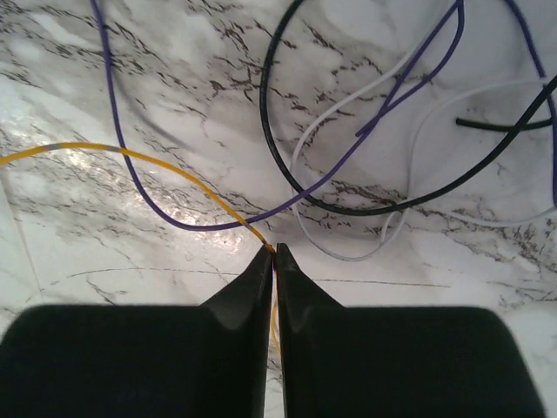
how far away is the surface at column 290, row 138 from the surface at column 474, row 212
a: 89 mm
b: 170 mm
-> a: 89 mm
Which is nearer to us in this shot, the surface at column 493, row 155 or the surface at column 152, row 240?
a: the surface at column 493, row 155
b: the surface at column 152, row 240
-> a: the surface at column 493, row 155
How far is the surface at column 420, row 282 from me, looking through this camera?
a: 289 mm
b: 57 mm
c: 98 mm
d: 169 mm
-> d: 169 mm
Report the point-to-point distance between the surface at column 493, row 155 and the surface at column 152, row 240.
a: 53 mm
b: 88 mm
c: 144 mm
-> c: 144 mm
